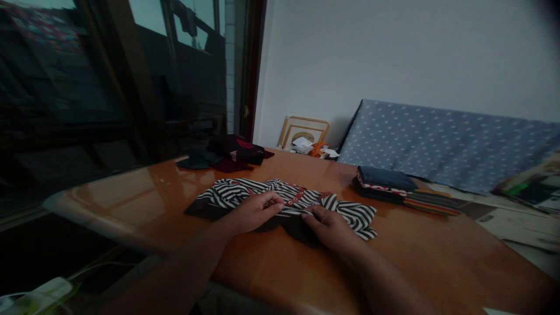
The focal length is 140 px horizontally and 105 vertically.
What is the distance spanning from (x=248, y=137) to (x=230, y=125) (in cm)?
27.2

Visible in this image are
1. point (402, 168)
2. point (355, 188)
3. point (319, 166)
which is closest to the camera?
point (355, 188)

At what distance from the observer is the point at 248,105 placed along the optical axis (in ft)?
4.311

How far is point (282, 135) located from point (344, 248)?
1.525 m

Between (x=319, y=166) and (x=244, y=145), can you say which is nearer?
(x=244, y=145)

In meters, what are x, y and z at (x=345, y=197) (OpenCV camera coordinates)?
(0.236, 0.176, 0.510)

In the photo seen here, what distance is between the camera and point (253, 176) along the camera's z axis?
1.875ft

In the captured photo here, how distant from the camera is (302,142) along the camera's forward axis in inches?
59.01

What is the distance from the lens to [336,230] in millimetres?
259

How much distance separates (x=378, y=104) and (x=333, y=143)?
1.763 feet

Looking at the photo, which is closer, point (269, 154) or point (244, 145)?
point (244, 145)

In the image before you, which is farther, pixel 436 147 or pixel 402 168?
pixel 402 168

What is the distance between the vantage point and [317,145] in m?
1.445

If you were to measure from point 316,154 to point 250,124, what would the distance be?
0.782 m

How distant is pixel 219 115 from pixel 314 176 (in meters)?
1.905

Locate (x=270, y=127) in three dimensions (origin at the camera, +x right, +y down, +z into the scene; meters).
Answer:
(-0.127, -0.534, 1.629)

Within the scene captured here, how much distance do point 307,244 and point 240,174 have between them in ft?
1.289

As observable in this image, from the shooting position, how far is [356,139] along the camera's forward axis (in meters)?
1.258

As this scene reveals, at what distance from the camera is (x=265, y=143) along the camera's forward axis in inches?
69.41

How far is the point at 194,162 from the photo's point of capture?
0.580m

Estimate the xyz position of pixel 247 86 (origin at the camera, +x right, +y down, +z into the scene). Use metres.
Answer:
(-0.299, -0.864, 1.217)

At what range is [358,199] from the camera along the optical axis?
51.3 cm

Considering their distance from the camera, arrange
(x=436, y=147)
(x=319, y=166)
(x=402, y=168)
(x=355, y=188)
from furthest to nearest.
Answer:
(x=402, y=168), (x=436, y=147), (x=319, y=166), (x=355, y=188)
